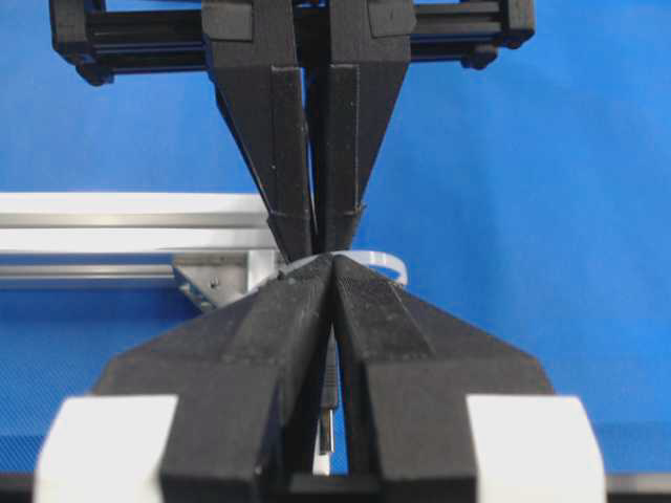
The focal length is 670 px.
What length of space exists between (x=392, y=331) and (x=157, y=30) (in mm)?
139

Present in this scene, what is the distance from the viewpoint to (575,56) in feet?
1.29

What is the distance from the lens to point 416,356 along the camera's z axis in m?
0.08

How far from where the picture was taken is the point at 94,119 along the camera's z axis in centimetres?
33.8

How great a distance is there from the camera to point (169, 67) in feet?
0.68

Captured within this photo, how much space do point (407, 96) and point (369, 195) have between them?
0.244 feet

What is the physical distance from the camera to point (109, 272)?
0.906 feet

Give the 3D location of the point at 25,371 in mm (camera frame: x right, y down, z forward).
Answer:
(-116, 48, 258)

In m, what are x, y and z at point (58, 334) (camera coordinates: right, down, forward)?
(-0.107, 0.036, 0.269)

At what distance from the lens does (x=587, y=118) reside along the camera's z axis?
36.4cm

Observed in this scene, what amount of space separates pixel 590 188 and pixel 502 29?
6.12 inches

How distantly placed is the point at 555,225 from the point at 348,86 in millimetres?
174

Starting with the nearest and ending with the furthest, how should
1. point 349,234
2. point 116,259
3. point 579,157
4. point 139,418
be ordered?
point 139,418, point 349,234, point 116,259, point 579,157

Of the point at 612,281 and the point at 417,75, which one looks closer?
the point at 612,281

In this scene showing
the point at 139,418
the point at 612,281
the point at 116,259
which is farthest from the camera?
the point at 612,281

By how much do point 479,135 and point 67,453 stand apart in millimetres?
316

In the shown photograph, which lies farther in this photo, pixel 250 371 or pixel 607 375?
pixel 607 375

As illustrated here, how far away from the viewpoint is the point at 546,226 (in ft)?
1.05

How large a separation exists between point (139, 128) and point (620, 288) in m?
0.24

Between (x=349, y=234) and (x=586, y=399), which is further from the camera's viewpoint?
(x=586, y=399)

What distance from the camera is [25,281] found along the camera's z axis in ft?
0.90

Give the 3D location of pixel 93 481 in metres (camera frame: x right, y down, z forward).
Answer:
(-0.021, 0.021, 0.060)

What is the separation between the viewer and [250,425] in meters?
0.07
